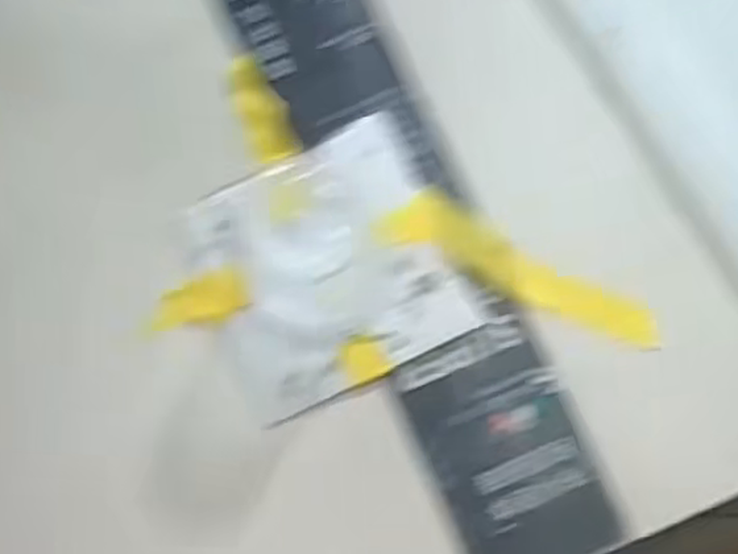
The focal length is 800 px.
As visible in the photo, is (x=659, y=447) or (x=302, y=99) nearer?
(x=659, y=447)

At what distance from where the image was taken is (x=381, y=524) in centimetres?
29.0

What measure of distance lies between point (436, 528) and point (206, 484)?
8.7 cm

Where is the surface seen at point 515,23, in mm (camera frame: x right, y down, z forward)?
(58, -100, 328)

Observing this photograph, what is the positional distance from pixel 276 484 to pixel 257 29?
0.180 m

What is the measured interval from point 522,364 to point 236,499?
0.389 ft

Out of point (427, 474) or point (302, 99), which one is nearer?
point (427, 474)

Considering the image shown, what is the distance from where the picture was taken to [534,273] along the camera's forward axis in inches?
12.01

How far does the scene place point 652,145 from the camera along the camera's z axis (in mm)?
313

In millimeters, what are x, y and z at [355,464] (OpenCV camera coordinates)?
(-5, 70, 294)

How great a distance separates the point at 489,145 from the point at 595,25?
6.4 cm

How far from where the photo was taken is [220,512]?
295mm

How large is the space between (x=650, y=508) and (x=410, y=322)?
109 millimetres

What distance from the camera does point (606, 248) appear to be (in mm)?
306

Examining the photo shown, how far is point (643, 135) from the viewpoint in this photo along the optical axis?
1.031 feet

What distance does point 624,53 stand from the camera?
1.054 ft

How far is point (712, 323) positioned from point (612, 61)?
0.357 ft

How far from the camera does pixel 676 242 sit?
306 millimetres

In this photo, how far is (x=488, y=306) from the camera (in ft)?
0.995

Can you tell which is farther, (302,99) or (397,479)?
(302,99)

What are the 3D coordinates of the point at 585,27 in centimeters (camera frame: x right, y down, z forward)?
(8.5, -9.8, 32.5)
